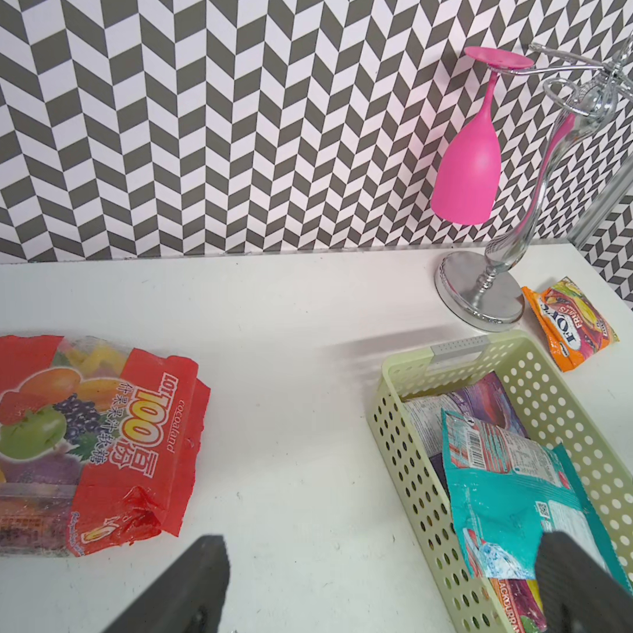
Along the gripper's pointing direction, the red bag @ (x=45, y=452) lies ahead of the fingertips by 0.136 meters.
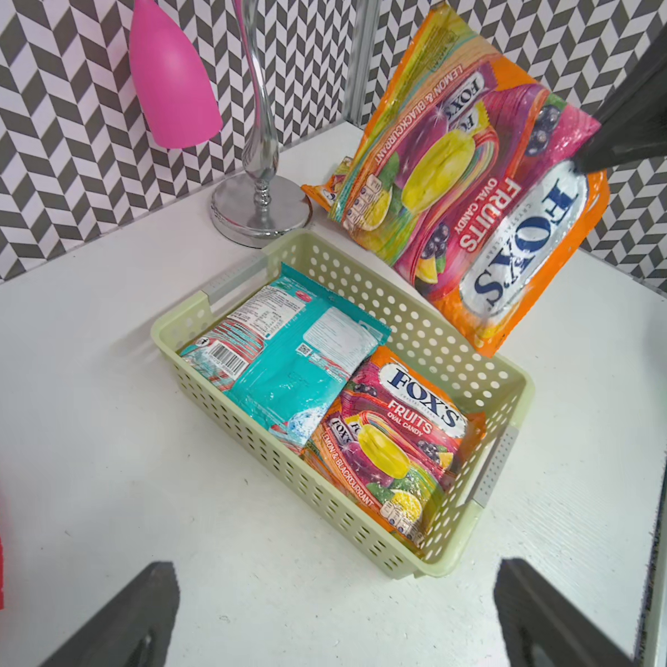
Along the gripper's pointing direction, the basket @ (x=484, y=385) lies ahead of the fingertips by 0.268 meters.
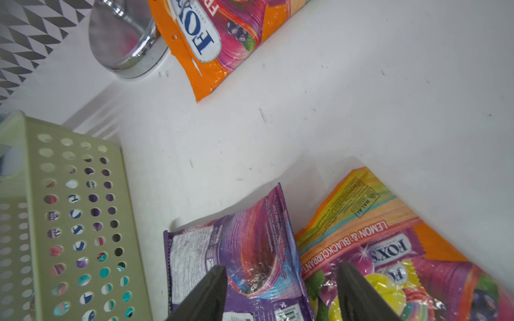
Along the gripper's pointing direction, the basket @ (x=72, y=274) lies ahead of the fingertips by 0.036 meters.
